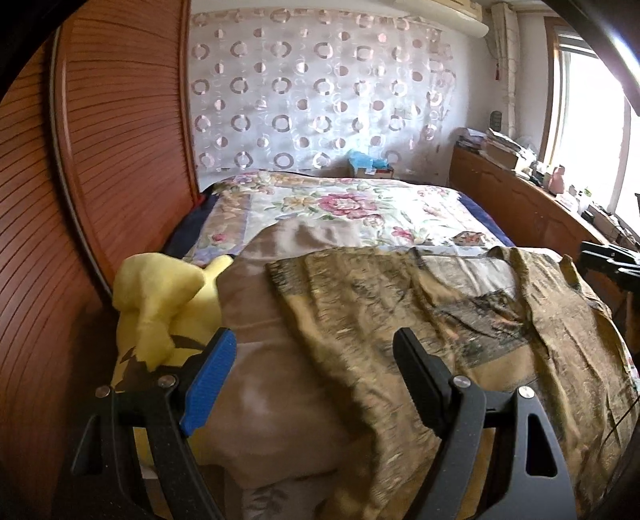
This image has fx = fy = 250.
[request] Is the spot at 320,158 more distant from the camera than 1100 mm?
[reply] Yes.
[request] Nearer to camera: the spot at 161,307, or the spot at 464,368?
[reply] spot at 464,368
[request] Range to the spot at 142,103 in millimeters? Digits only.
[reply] 480
